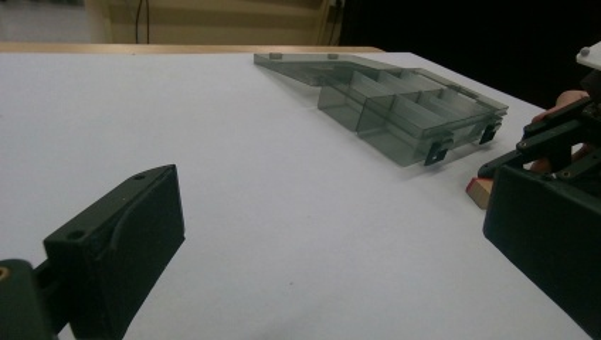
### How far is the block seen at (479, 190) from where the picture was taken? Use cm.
About 25.4 centimeters

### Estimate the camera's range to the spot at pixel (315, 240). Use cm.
About 18.7 centimeters

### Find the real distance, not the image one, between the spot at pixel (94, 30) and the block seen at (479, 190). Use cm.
About 185.2 centimeters

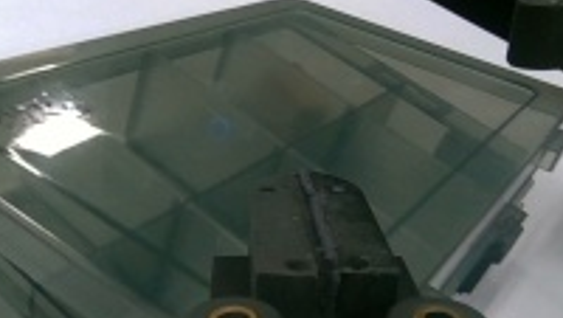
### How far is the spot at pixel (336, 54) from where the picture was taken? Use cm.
About 27.4 centimeters

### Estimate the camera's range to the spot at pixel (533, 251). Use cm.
About 27.6 centimeters

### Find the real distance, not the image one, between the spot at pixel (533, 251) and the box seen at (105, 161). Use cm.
About 19.9 centimeters

